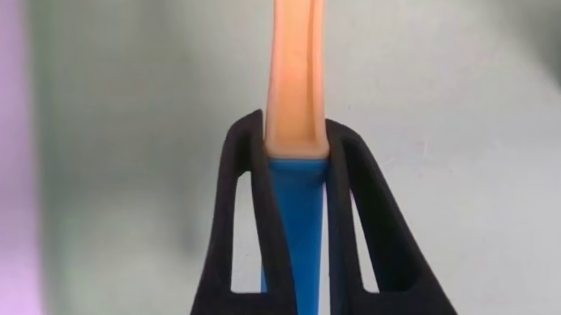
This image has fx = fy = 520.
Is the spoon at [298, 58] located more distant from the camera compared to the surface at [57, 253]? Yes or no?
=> no
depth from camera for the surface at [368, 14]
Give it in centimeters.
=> 19.9 centimeters
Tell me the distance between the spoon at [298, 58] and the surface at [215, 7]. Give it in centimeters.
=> 8.4 centimeters
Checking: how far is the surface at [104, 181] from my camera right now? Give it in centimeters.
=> 19.5 centimeters
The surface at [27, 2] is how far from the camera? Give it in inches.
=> 7.3 inches
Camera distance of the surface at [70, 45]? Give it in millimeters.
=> 188 millimeters
